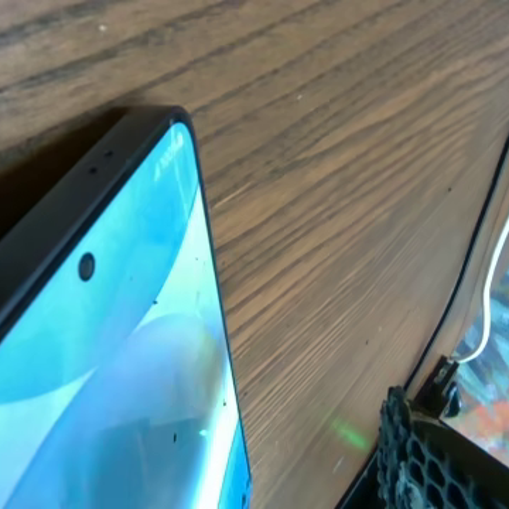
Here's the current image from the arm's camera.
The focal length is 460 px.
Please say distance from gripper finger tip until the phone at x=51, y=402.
Roughly 4.5 centimeters.
